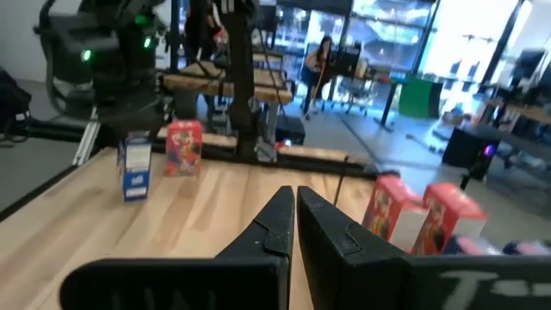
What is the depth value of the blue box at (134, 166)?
47.9 cm.

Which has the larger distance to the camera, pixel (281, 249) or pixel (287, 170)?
Pixel (287, 170).

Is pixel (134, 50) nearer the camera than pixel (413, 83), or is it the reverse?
Pixel (134, 50).

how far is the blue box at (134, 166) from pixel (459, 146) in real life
368.5 cm.

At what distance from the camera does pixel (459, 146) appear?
326.1 cm.

